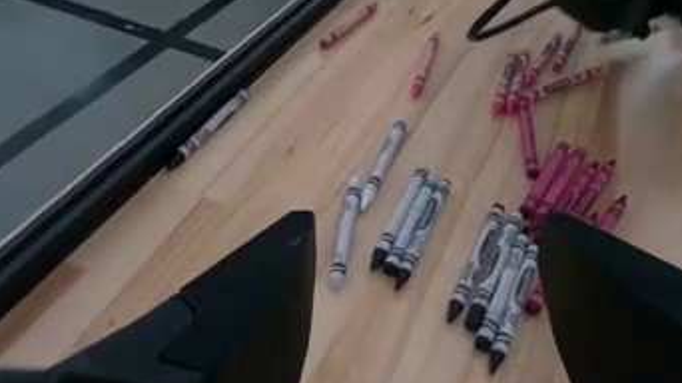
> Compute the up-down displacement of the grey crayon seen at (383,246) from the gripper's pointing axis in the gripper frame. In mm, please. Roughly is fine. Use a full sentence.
In the wrist view, the vertical jog that puts the tool tip in line with the grey crayon seen at (383,246) is 131 mm down.
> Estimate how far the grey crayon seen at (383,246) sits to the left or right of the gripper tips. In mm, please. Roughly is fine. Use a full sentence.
The lateral offset of the grey crayon seen at (383,246) from the gripper fingertips is 9 mm left.
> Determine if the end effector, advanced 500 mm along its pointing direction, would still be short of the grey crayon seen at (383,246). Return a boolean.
false
